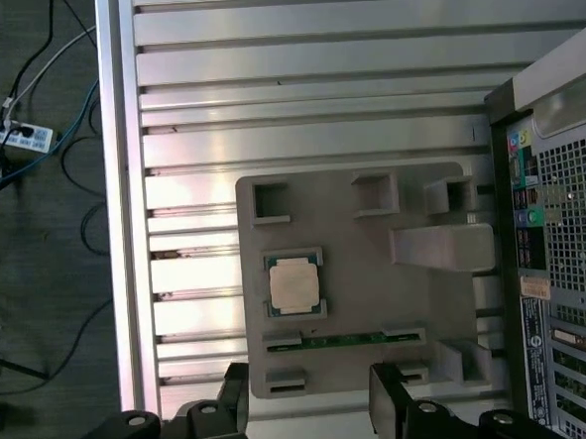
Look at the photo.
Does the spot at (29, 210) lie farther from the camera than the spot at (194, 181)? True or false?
True
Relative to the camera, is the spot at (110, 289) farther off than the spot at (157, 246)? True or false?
True
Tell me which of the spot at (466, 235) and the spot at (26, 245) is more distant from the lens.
The spot at (26, 245)
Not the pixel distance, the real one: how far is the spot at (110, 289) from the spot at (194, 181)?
94.0 cm
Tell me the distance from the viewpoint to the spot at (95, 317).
115.3 cm
